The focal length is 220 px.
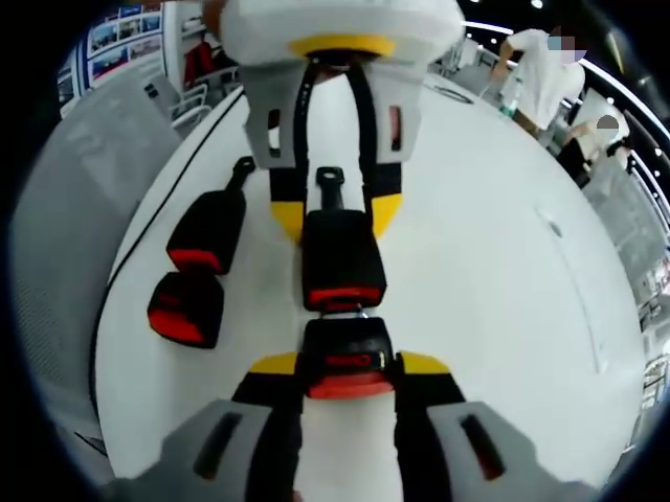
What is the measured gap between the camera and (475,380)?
0.127 metres

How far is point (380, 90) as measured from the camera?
8.9 cm

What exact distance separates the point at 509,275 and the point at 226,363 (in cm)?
26.3

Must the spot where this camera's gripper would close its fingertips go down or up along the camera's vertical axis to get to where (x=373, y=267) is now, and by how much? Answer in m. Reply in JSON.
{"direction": "up", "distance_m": 0.055}

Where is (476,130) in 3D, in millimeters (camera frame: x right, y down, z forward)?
(336, -315, 413)

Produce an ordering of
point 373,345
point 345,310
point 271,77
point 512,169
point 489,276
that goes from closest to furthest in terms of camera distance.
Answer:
point 271,77
point 373,345
point 345,310
point 489,276
point 512,169

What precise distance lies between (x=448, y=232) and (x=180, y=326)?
236 millimetres

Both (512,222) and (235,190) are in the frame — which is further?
(512,222)

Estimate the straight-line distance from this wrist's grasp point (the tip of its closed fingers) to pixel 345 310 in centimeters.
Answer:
2.9

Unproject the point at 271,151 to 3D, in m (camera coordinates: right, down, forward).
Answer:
(-0.039, -0.058, 0.109)

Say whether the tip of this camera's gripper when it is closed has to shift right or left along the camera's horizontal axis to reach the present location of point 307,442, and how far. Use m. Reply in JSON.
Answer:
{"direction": "left", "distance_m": 0.026}

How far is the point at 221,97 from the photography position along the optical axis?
168.0 centimetres

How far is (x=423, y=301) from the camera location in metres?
0.160

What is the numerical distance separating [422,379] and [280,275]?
120mm

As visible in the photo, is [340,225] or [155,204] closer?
[340,225]

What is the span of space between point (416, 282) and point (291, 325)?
10.0cm

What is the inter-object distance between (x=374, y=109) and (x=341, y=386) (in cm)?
14.6

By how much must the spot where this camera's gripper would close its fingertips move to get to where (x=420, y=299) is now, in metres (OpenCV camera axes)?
(0.056, -0.028, 0.035)

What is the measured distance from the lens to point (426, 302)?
6.28 inches

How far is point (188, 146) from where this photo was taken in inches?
10.10

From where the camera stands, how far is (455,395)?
0.206 feet

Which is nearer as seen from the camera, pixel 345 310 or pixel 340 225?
pixel 345 310

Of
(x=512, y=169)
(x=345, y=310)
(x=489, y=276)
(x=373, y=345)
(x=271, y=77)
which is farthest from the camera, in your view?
(x=512, y=169)

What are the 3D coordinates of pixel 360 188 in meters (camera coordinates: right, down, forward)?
(0.019, -0.069, 0.221)

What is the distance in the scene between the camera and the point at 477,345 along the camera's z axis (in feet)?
0.466

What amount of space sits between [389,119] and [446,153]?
0.842ft

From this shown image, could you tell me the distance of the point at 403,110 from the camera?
0.318ft
